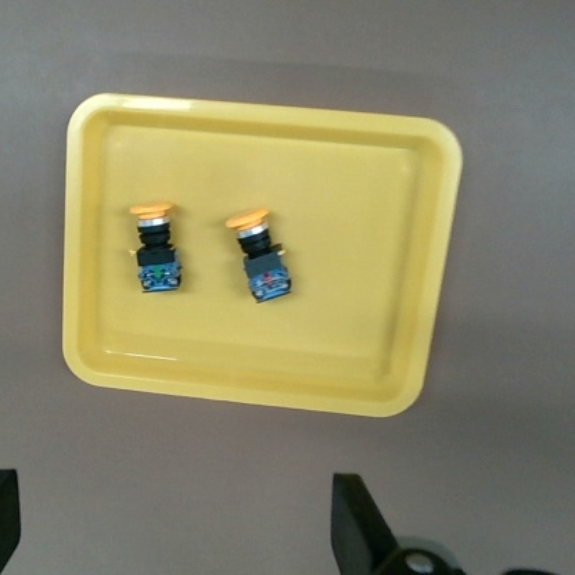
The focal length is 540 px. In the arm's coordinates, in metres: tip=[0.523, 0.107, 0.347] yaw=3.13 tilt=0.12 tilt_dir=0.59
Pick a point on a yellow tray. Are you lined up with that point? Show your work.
Yellow tray: at (356, 186)
Spot straight below the gripper: (237, 287)
Error right in the image ≈ 0.107 m
Error up in the image ≈ 0.093 m
Image right, in the arm's axes = (cos(yaw), sin(yaw)) = (cos(3.13), sin(3.13)) = (-1.000, 0.012)
Image up, in the arm's axes = (-sin(yaw), cos(yaw)) = (-0.012, -1.000)
Move = error right · image right + error up · image up = 0.107 · (-1.000, 0.012) + 0.093 · (-0.012, -1.000) = (-0.108, -0.092) m
New position = tip + move = (0.523, 0.107) + (-0.108, -0.092) = (0.415, 0.015) m
Length of the move = √((-0.108)² + (-0.092)²) = 0.142 m
Lined up (within 0.02 m)? 0.142 ≥ 0.02, so no
